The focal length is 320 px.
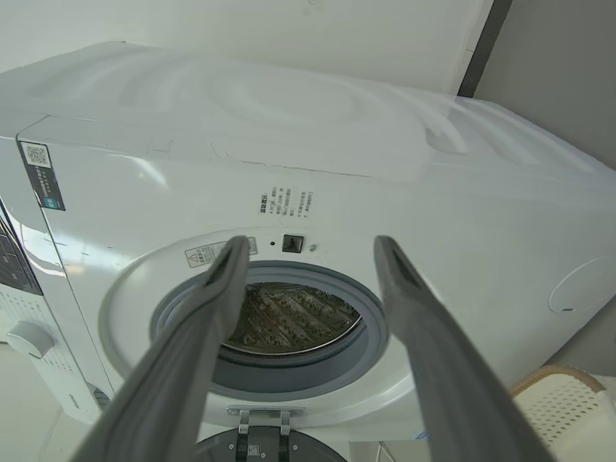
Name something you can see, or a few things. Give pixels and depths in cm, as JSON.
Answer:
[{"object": "basket", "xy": [558, 401], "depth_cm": 43.6}]

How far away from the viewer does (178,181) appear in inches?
11.03

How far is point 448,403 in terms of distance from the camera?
62 millimetres

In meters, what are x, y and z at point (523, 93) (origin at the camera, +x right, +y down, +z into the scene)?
(0.460, -0.294, 0.656)

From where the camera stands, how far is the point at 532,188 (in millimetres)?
333

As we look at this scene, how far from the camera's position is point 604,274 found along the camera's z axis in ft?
1.30

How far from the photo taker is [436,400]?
0.215ft

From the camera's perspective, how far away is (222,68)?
588 mm

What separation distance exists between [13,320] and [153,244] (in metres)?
0.28

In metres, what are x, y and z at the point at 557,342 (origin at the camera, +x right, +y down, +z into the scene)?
(0.394, 0.176, 0.486)

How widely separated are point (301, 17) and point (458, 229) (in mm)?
645

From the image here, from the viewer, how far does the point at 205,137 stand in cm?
30.1

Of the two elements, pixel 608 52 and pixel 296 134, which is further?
pixel 608 52

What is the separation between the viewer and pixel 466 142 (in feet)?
1.45

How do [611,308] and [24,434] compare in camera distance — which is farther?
[24,434]

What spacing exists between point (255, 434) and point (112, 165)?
20.60 inches

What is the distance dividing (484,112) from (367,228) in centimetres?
53.2

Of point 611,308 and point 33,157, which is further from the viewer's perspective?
point 611,308
